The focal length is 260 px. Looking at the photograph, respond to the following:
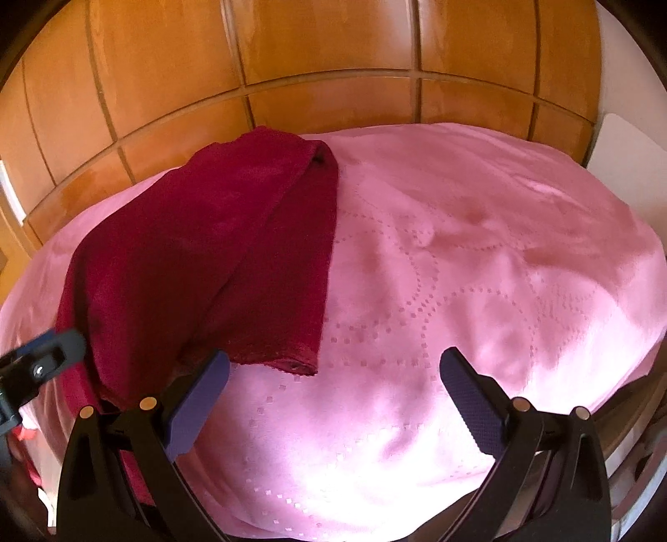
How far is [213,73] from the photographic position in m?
0.388

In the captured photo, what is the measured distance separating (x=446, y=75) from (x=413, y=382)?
645mm

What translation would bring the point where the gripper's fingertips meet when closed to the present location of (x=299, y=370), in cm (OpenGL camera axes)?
(-2.1, -2.1, -1.8)

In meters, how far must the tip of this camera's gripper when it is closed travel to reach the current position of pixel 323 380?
0.034

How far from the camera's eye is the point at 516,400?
0.204 ft

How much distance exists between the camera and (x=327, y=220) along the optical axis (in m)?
0.259

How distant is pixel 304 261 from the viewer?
219 mm

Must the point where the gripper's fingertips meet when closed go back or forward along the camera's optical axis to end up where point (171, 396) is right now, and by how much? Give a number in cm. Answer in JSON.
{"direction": "back", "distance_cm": 6.0}

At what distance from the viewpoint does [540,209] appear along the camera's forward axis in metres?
0.274

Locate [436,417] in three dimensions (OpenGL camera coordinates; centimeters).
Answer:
(6.3, -8.5, -12.9)

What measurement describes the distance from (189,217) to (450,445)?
0.987ft

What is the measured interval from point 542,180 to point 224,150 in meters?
0.542

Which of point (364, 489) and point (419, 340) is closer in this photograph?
point (364, 489)

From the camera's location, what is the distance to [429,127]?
0.465m

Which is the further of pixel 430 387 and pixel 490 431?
pixel 430 387

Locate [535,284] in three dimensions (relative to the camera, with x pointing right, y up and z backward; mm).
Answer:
(185, -8, -180)

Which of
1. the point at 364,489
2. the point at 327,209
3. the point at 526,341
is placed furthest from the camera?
the point at 327,209

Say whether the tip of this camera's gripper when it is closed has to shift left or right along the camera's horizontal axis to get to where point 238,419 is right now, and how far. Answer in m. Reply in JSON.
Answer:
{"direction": "left", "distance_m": 0.059}

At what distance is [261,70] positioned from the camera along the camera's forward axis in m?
0.404

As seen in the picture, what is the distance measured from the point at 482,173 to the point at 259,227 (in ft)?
1.136

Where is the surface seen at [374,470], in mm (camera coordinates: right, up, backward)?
(25, -114, -118)

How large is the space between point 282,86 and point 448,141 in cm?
37.3

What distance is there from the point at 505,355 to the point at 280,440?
16.1cm

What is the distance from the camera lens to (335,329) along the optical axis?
0.174 m

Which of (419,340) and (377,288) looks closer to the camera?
(419,340)

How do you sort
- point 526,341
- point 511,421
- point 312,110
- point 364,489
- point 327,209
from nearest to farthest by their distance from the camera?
point 511,421 → point 364,489 → point 526,341 → point 327,209 → point 312,110

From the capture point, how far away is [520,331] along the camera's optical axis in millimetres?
156
